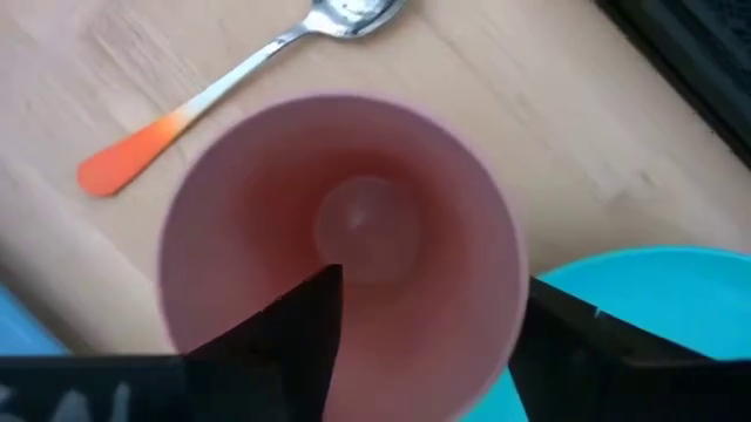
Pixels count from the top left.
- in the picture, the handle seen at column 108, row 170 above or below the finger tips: Above.
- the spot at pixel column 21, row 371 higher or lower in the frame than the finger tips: Lower.
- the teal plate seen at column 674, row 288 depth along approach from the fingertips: 6.4 centimetres.
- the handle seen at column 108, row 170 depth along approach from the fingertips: 8.2 centimetres.
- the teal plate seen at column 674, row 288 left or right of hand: Right.
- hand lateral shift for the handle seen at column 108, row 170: Left 14.1 centimetres.
